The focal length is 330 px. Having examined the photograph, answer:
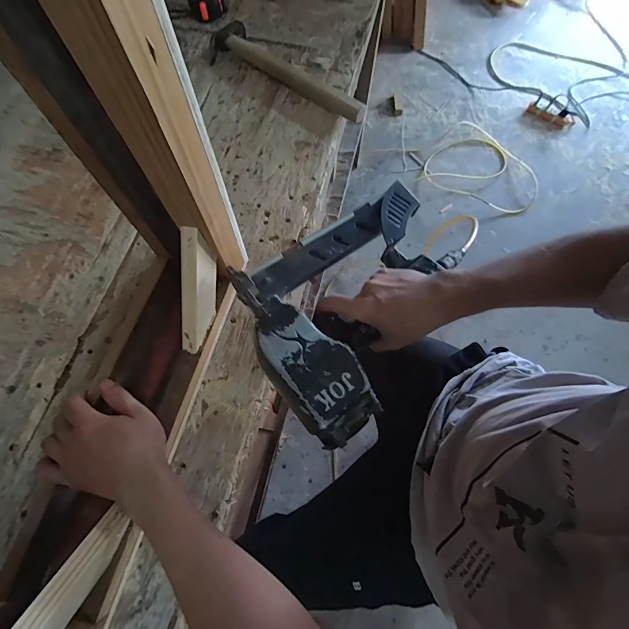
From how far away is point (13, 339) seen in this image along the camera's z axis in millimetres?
447

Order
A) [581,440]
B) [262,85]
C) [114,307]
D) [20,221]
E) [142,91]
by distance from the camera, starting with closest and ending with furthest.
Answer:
[142,91] < [581,440] < [114,307] < [20,221] < [262,85]

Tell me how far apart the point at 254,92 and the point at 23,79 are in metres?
0.483

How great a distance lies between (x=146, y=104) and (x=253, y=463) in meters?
0.686

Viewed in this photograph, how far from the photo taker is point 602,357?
1.212 m

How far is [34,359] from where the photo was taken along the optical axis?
439 mm

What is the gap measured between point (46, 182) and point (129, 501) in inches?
20.46

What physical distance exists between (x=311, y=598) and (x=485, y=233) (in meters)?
1.381

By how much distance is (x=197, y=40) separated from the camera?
0.675 metres

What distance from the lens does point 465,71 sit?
5.730 feet

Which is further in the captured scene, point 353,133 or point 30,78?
point 353,133

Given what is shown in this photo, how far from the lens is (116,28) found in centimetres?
18.1

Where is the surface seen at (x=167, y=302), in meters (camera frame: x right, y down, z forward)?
(-0.193, -0.016, 0.440)

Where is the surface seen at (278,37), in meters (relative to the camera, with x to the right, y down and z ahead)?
(-0.072, -0.560, 0.678)

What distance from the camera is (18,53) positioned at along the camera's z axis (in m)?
0.210

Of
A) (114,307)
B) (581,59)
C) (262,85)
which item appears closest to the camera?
(114,307)

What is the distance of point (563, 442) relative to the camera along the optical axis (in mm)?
261

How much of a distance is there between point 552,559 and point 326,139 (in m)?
0.609

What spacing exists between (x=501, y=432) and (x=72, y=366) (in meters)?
0.531

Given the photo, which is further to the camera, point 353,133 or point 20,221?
point 353,133

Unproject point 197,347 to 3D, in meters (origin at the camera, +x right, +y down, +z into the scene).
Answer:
(-0.142, 0.040, 0.407)

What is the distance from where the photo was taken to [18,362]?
43.6cm

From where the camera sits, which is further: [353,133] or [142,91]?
[353,133]
